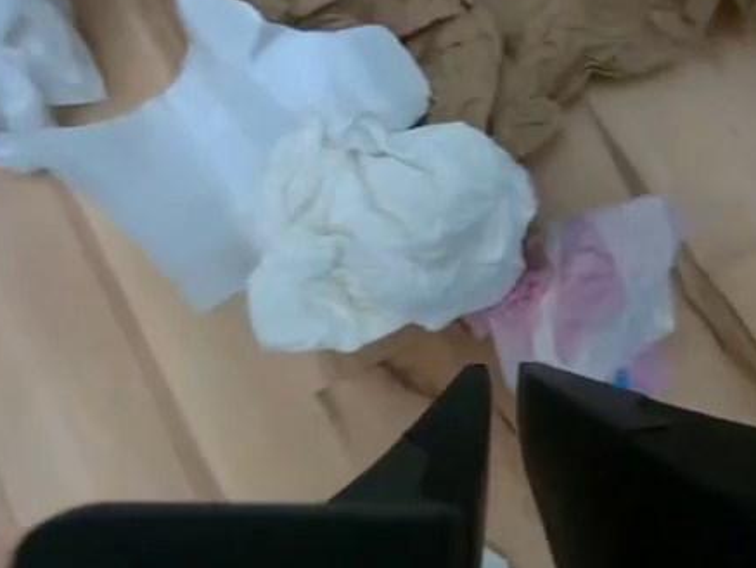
[request] From the camera's view, which side of the white tissue wad should you push, right or left, to slide it toward the pink wrapper?
[reply] left
[request] If someone pokes the right side of the white tissue wad from the camera's perspective, does it slide closer or farther with respect to the pink wrapper?
[reply] farther
